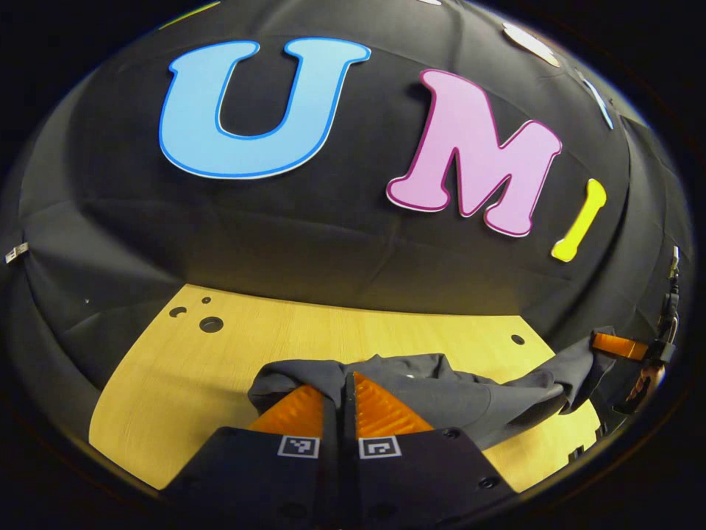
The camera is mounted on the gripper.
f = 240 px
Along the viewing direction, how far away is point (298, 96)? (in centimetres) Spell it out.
twenty-five centimetres
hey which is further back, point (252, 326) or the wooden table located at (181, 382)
point (252, 326)
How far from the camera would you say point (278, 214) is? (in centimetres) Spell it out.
thirty-seven centimetres
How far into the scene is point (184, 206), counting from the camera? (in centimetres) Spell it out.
thirty-three centimetres
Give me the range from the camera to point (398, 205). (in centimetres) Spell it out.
thirty-eight centimetres
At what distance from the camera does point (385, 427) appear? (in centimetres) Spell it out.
eight centimetres
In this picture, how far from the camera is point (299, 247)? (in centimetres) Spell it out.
forty-three centimetres
